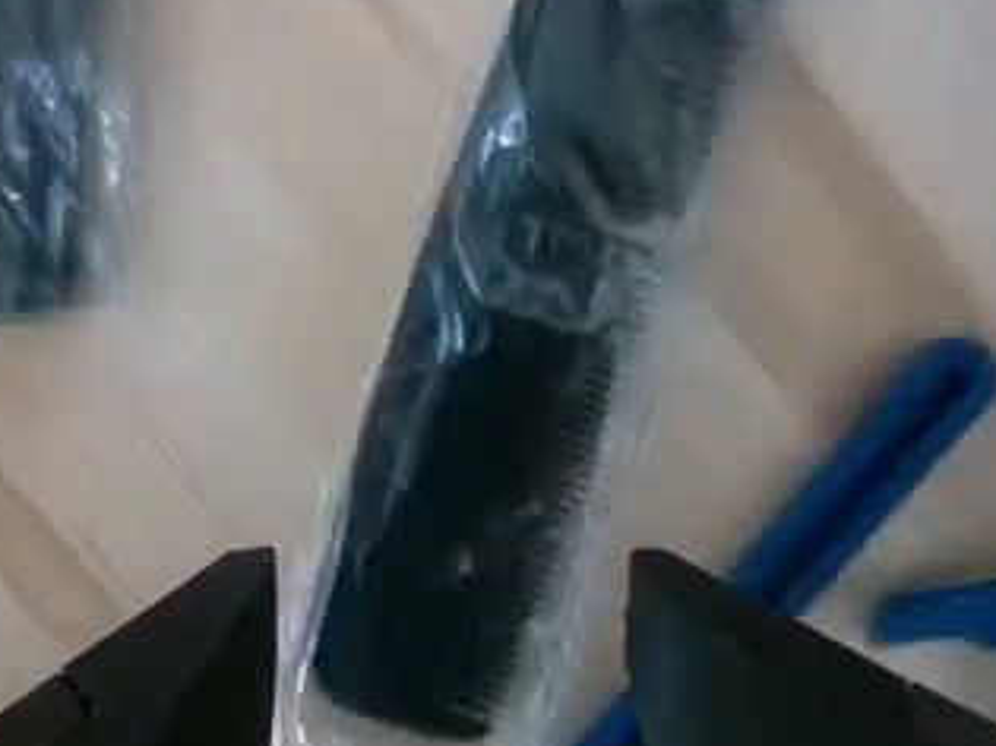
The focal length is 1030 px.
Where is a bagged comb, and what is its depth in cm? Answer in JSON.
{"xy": [460, 570], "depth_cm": 13.5}
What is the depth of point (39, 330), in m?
0.138
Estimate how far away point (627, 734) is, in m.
0.132
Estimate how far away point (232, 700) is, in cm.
8.4
